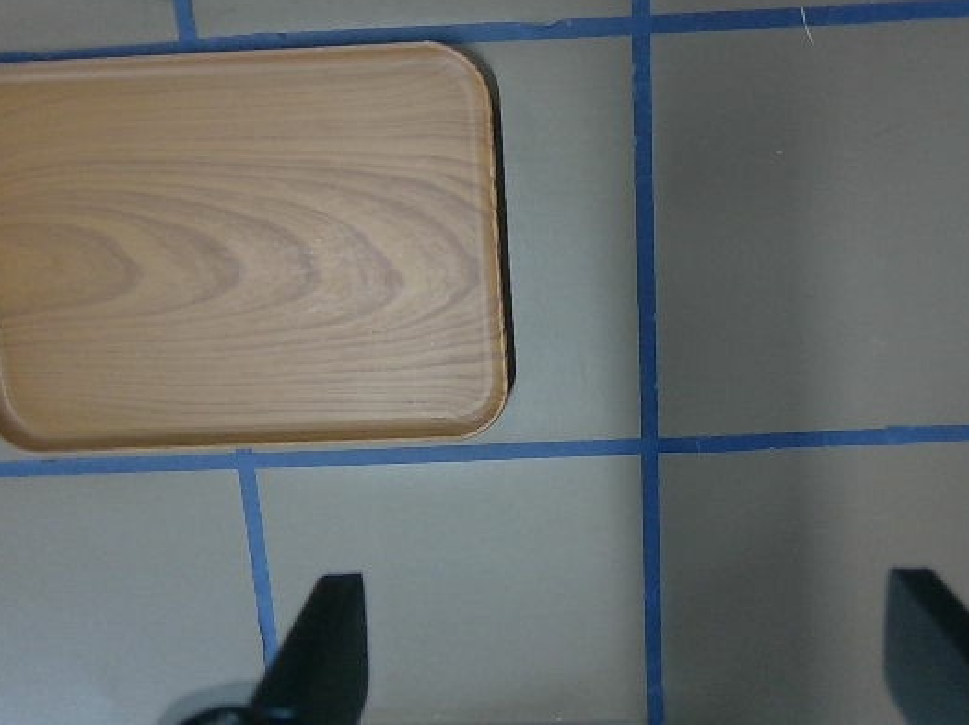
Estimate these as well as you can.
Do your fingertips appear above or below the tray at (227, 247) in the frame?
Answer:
Below.
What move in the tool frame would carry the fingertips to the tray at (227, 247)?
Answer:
Left: 7.7 in, then up: 1.8 in, then forward: 12.8 in.
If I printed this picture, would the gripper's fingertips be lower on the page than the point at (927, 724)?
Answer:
No.
